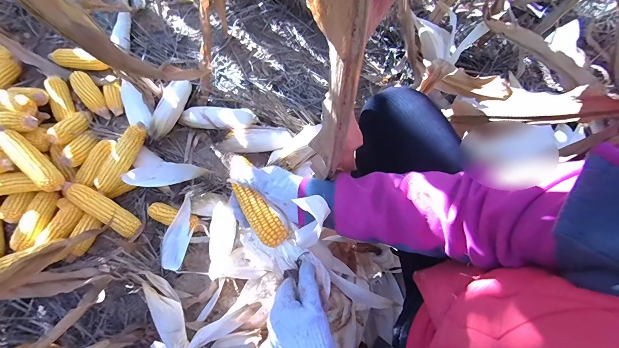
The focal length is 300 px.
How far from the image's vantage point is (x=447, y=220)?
13.89 inches

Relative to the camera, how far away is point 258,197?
441 mm

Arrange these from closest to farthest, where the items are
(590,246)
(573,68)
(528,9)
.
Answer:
(590,246) < (573,68) < (528,9)

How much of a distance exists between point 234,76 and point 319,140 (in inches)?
25.45

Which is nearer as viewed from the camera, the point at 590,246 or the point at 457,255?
the point at 590,246

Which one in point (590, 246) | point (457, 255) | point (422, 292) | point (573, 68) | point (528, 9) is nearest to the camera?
point (590, 246)

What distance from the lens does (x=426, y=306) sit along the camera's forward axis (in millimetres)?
387

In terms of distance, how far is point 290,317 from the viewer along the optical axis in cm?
36.4

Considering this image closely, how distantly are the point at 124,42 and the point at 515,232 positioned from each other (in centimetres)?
105.1

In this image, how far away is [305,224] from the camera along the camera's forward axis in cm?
44.1

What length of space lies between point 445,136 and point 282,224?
0.875ft

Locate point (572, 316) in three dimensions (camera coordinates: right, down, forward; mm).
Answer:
(151, 82, 173)

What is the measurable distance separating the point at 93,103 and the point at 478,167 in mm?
987

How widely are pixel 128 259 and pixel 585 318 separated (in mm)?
824

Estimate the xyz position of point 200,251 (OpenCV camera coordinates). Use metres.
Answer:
(-0.288, 0.207, 0.800)

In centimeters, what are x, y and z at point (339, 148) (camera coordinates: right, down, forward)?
(3.4, -2.9, 34.0)

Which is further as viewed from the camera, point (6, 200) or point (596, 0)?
point (596, 0)

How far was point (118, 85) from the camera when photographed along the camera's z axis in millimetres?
884

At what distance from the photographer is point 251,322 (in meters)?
0.660

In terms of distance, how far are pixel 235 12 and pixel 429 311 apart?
3.263 ft

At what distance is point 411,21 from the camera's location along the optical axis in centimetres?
73.8

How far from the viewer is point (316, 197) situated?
1.288 feet
